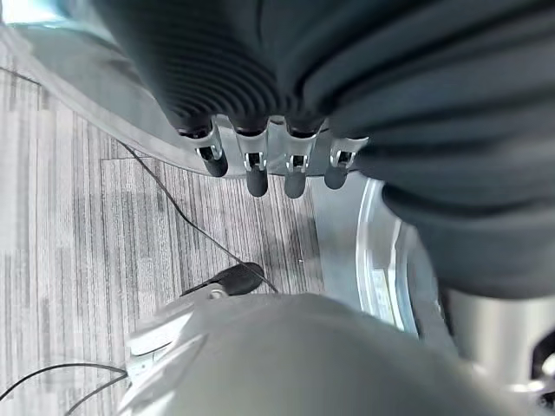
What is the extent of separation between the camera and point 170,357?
173mm

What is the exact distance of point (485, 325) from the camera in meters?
0.08

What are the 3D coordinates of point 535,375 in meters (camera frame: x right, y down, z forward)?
(0.072, 0.043, 0.076)

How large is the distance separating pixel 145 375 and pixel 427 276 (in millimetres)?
308

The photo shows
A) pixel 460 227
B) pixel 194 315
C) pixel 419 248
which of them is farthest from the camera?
pixel 419 248

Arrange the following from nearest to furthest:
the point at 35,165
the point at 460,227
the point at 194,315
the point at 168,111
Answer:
the point at 460,227 → the point at 168,111 → the point at 194,315 → the point at 35,165

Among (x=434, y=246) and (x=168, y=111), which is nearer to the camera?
(x=434, y=246)

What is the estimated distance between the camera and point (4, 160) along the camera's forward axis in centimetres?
59.7

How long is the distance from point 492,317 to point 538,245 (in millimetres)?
24

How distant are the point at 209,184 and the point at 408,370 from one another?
24.34 inches

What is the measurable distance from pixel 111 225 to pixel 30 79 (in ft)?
1.31

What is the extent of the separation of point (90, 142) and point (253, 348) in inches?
27.88

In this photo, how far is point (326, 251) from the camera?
0.63 m

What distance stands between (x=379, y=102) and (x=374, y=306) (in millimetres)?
398

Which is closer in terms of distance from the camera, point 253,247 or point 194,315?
point 194,315

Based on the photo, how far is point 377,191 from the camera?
1.306 ft

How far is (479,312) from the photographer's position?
0.08 m

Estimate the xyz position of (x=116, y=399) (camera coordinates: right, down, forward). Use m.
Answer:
(-0.357, 0.376, 0.578)

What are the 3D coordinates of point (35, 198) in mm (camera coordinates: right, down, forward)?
(-551, -59, 598)

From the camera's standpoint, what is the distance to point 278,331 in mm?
129

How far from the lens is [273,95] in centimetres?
8.5

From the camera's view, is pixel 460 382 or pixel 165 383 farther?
pixel 165 383

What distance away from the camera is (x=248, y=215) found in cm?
66.0
